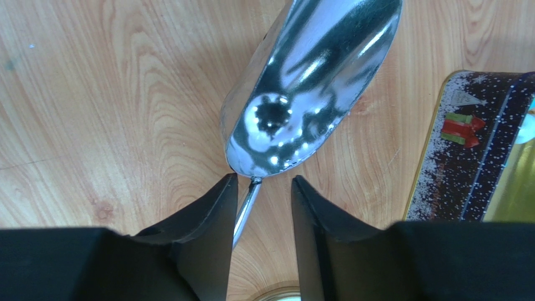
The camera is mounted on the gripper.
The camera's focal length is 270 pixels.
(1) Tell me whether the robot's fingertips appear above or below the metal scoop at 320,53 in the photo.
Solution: below
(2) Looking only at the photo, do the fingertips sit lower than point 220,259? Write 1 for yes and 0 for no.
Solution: 0
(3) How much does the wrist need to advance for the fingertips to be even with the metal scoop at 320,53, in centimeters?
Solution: 1.3
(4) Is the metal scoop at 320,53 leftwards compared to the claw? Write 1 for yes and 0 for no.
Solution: 0
